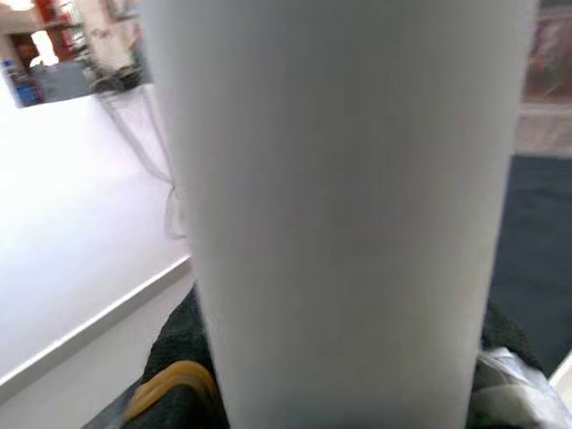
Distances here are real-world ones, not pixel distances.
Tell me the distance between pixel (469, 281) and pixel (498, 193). Approx. 1.4 cm.
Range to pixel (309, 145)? Approx. 4.4 cm.
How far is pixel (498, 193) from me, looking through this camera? Approx. 5.3 cm.
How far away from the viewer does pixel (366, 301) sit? Approx. 5.1 cm.
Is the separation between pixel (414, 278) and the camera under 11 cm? Yep.
